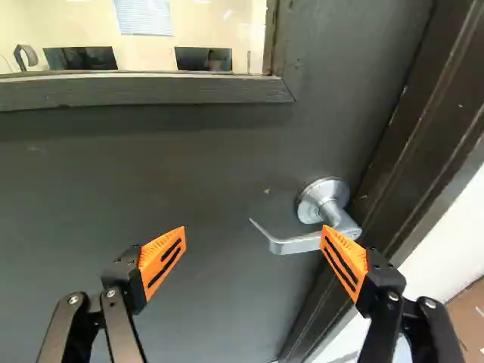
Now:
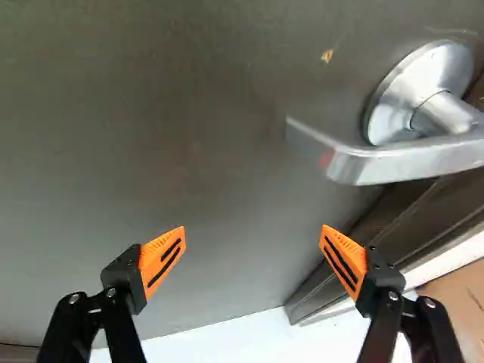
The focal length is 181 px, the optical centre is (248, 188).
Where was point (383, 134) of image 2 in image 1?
[308, 218]
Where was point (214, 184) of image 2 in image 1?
[211, 249]
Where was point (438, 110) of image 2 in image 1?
[328, 210]
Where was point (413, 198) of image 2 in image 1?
hidden
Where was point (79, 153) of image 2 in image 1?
[140, 238]
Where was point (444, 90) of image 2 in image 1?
[333, 200]
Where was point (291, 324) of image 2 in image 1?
out of view
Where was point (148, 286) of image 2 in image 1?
on the gripper
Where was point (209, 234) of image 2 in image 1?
[206, 282]
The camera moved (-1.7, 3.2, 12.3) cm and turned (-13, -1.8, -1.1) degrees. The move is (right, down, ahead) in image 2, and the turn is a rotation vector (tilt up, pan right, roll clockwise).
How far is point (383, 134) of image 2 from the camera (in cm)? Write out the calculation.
Match in image 1: (308, 218)
Lens distortion: small
Corrected for the turn = (308, 218) rotated by (13, 1.8, 1.1) degrees = (313, 178)
Shift in x = 313 − 383 = -70 px
Pixels from centre = 313 − 248 = 65 px
Depth = (focal length × move right − pixels from centre × move ahead) / shift = (181 × (-1.7) − 65 × 12.3) / (-70) = (-307.7 − 799.5) / (-70) = -1107.2 / (-70) = 15.8 cm
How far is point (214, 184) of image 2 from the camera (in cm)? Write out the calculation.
Match in image 1: (211, 249)
Lens distortion: small
Corrected for the turn = (211, 249) rotated by (13, 1.8, 1.1) degrees = (218, 205)
Shift in y = 205 − 184 = 21 px
Pixels from centre = 205 − 188 = 17 px
Depth = (focal length × move down − pixels from centre × move ahead) / shift = (181 × 3.2 − 17 × 12.3) / 21 = (579.2 − 209.1) / 21 = 370.1 / 21 = 17.6 cm
